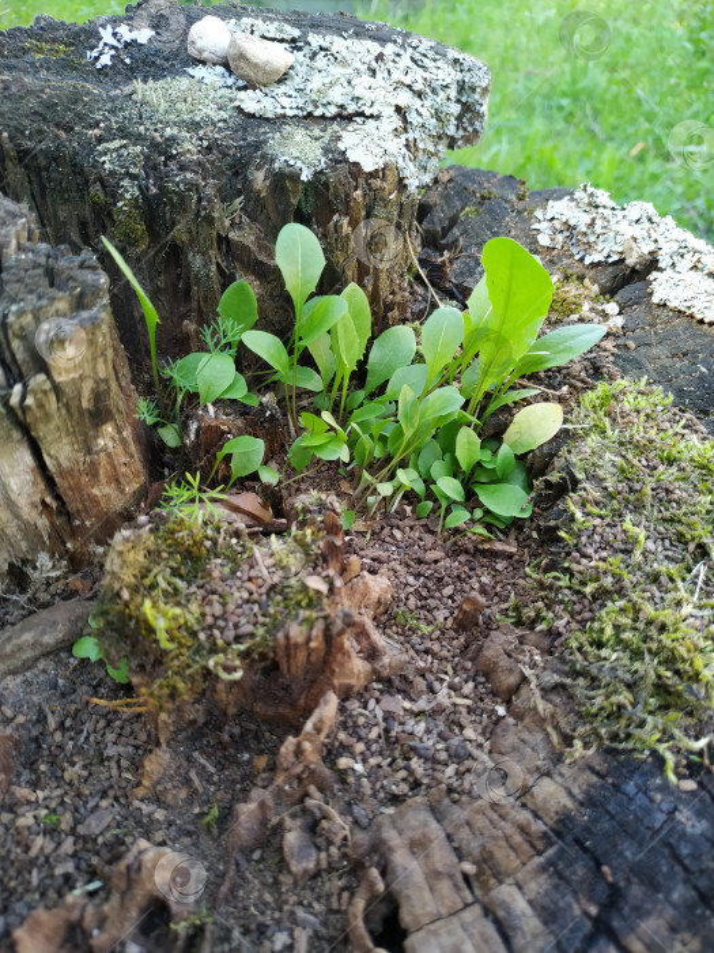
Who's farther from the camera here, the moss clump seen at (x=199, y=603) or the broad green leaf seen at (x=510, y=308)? The broad green leaf.
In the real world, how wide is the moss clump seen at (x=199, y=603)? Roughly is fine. 8 cm.
